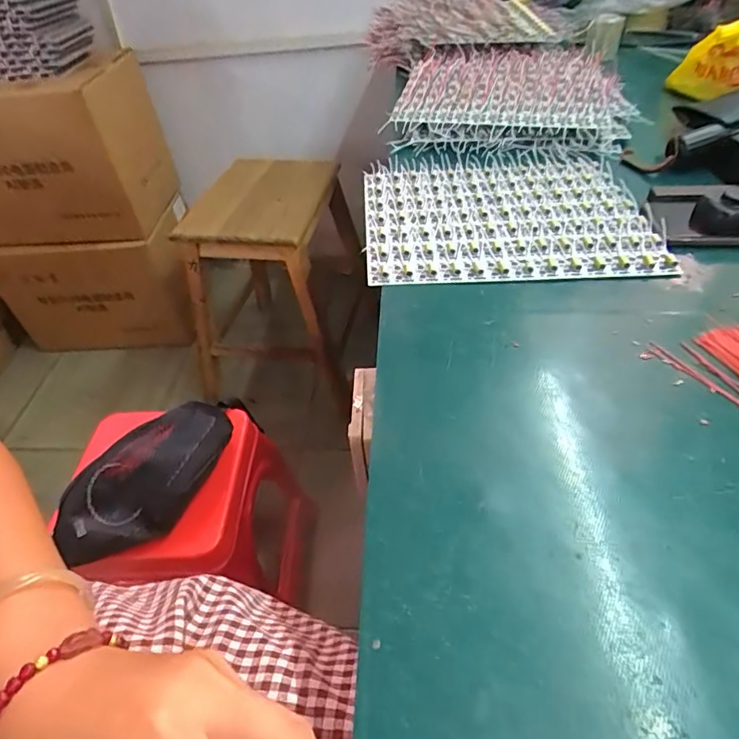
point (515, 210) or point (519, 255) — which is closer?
point (519, 255)

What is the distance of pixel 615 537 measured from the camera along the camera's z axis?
285 mm

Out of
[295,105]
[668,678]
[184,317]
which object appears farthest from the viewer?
[184,317]

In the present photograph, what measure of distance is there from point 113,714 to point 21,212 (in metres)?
1.338

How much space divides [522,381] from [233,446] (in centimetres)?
49.7

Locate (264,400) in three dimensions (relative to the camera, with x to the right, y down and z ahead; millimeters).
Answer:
(-282, 82, 1329)

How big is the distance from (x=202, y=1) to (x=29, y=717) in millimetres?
1296

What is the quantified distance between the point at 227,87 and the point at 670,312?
1.224 m

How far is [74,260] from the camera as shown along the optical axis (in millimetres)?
1257

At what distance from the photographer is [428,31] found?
849 mm

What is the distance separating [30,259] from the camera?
126.1 centimetres

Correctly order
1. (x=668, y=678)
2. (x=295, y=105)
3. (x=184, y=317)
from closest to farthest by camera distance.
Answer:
(x=668, y=678) < (x=295, y=105) < (x=184, y=317)

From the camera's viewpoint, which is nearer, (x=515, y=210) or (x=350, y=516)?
(x=515, y=210)

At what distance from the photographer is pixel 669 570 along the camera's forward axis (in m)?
0.273

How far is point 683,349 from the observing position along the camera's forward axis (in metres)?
0.386

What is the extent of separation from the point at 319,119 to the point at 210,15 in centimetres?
31.1

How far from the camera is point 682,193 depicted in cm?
52.2

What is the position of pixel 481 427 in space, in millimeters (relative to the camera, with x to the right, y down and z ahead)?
(77, 40, 340)

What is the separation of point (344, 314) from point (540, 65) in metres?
0.921

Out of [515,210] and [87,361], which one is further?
[87,361]

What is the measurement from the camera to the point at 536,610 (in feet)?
0.850

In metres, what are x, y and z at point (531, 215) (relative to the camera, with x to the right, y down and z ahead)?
(0.173, -0.164, 0.528)

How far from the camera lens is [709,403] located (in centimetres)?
34.8
